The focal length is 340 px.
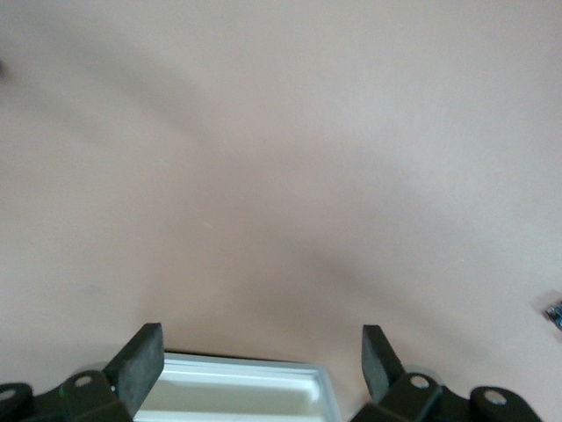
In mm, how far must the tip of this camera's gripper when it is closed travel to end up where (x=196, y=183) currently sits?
241

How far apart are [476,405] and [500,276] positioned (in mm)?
453

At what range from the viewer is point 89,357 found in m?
0.469

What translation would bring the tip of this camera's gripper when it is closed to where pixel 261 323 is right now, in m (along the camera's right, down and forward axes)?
(-0.021, 0.088, 0.307)

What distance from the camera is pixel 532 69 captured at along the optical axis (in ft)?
1.132

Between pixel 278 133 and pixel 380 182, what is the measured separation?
0.428ft

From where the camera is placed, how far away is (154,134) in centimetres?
34.0

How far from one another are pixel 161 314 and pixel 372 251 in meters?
0.288

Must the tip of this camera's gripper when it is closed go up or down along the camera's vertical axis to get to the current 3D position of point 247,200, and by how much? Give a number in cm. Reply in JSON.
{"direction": "up", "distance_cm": 7.8}

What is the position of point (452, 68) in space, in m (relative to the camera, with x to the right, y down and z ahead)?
(0.169, -0.146, 0.337)

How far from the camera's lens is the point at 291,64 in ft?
1.055

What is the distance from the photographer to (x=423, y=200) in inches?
15.95

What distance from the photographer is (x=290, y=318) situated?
1.549 ft

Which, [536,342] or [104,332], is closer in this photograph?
[104,332]

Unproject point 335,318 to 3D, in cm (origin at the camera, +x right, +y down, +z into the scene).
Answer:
(7.2, 14.7, 48.0)

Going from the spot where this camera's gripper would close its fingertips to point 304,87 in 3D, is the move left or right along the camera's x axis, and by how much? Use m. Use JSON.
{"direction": "right", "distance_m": 0.030}

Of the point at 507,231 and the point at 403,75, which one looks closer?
the point at 403,75

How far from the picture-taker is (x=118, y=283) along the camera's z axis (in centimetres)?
41.8

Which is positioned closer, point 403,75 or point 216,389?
point 403,75

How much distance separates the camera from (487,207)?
418 mm

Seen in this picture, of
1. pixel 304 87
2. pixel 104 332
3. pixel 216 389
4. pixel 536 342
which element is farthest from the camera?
pixel 536 342

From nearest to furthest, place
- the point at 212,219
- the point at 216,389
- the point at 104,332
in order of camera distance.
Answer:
the point at 212,219
the point at 104,332
the point at 216,389

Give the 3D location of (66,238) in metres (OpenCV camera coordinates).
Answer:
(-0.247, 0.027, 0.383)

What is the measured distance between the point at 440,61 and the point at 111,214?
1.245 ft

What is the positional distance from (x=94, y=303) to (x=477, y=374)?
0.606 metres

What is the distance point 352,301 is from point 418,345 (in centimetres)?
14.9

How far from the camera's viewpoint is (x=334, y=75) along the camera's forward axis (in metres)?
0.330
